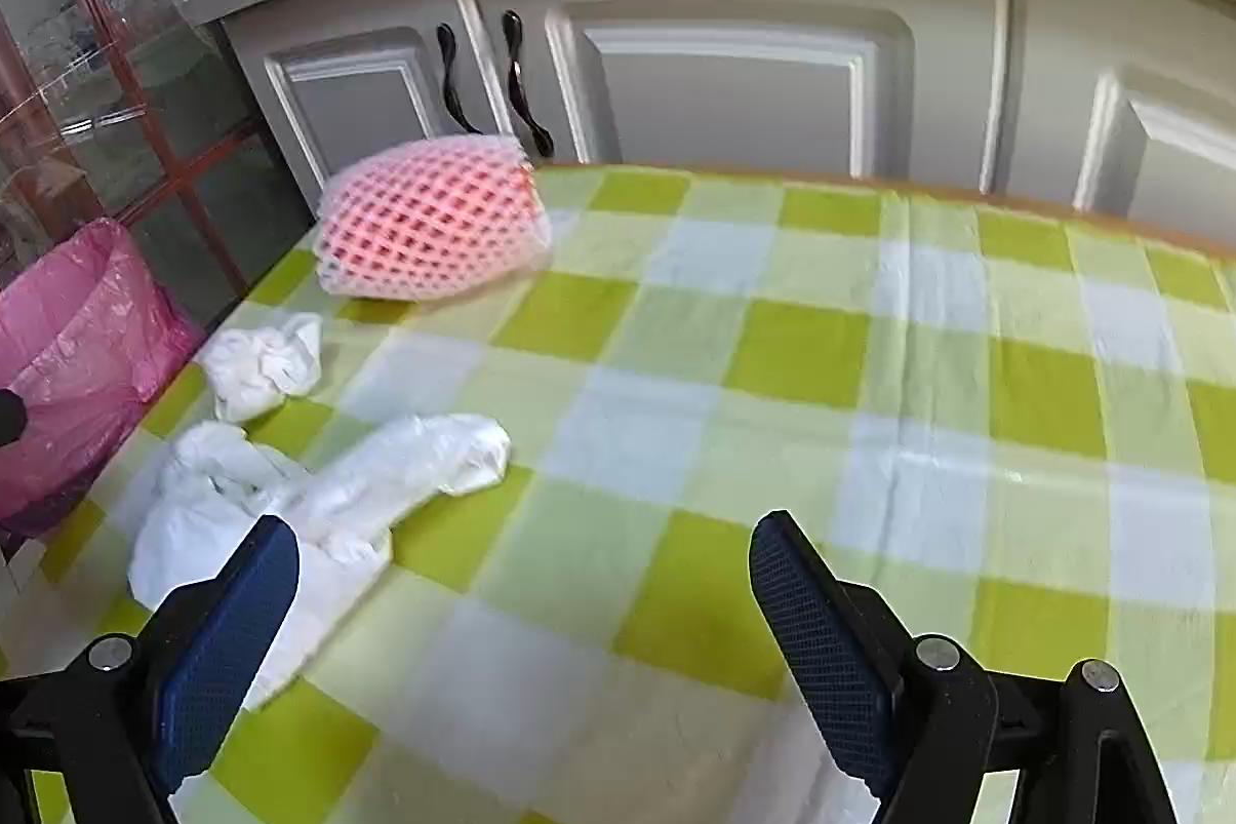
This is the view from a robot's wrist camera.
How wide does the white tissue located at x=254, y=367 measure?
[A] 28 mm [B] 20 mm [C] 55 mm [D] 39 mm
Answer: [D] 39 mm
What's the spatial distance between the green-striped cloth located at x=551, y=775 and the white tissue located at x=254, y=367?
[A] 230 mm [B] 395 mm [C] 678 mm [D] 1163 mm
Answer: [A] 230 mm
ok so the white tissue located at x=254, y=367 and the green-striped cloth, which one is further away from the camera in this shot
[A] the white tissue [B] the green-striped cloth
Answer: [A] the white tissue
